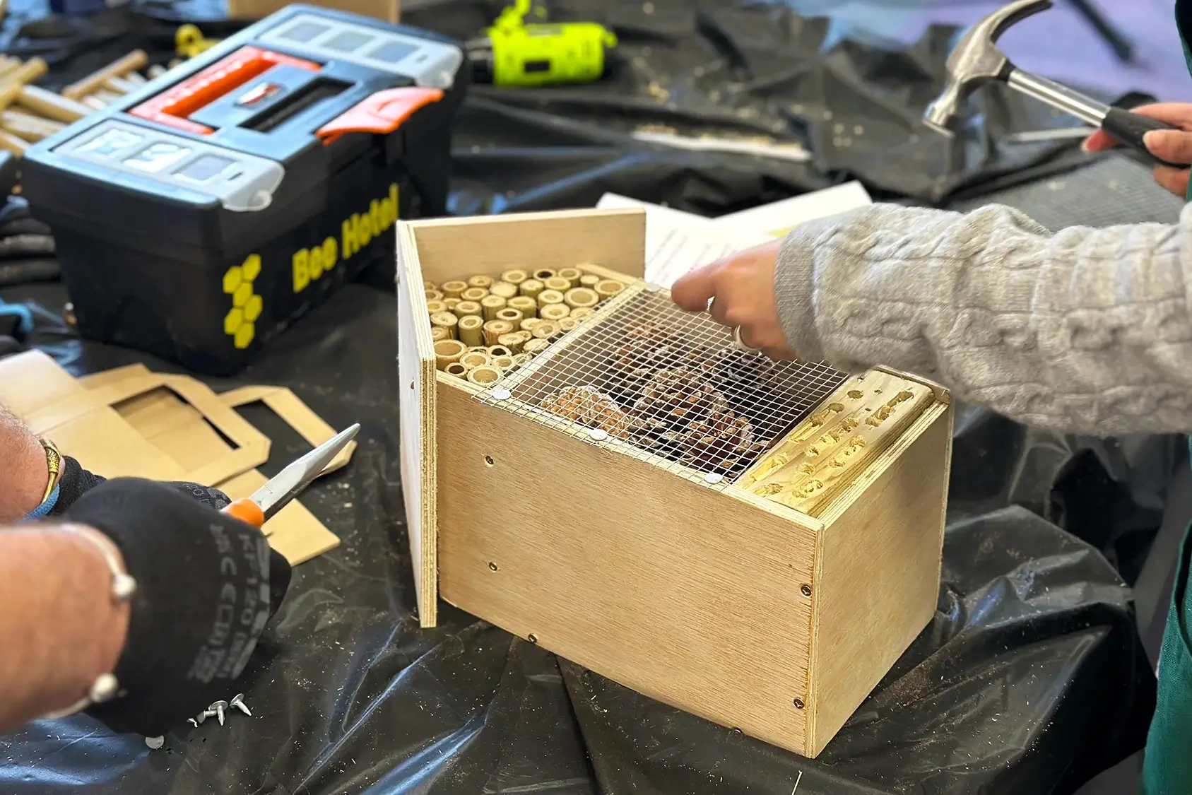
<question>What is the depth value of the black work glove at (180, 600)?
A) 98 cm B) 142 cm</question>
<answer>A</answer>
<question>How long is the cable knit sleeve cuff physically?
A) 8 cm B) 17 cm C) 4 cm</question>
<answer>A</answer>
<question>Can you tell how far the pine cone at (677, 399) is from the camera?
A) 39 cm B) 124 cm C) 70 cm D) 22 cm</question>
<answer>B</answer>
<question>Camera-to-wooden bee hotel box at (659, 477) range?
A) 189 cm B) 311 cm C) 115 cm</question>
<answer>C</answer>
